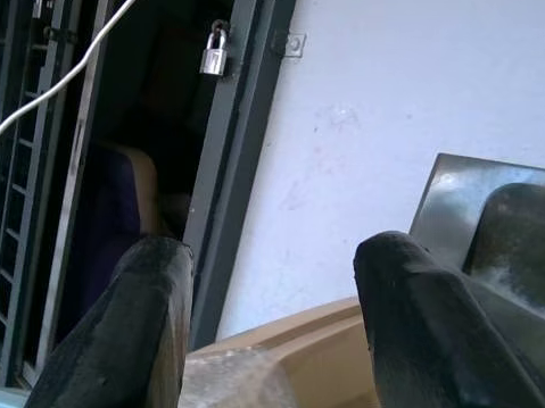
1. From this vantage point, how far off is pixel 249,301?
820 mm
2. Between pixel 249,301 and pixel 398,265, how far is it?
759 mm
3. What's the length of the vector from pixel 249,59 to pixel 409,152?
327 mm
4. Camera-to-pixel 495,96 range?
599 mm
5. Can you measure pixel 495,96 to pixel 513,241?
251 mm
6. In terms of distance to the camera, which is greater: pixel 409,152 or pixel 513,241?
pixel 409,152
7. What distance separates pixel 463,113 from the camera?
622 mm
